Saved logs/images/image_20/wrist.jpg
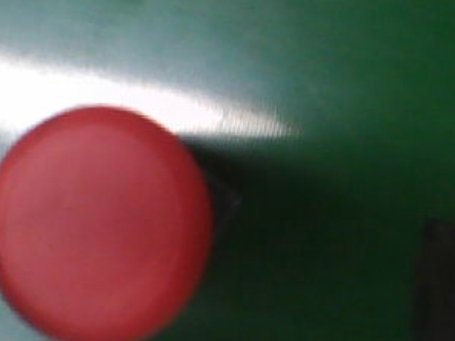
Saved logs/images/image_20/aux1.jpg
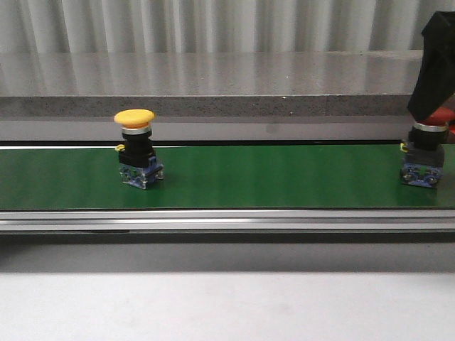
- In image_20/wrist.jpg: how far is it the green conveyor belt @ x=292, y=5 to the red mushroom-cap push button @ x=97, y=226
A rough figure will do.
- 100 millimeters
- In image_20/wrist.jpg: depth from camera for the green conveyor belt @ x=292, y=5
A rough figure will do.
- 198 millimeters
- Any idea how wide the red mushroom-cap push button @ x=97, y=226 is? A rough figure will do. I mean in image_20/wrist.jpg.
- 38 millimeters
